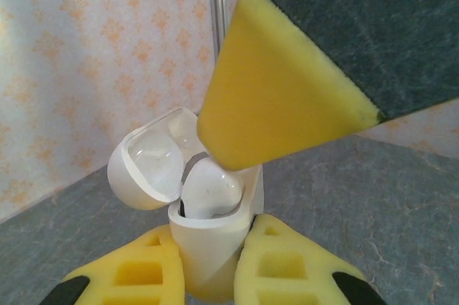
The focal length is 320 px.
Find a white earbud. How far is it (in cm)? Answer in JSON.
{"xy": [211, 188], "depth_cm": 7.7}
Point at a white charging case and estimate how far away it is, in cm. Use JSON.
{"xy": [209, 244], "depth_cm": 7.3}
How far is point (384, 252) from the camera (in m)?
0.45
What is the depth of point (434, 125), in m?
0.67
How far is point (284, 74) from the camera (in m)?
0.06
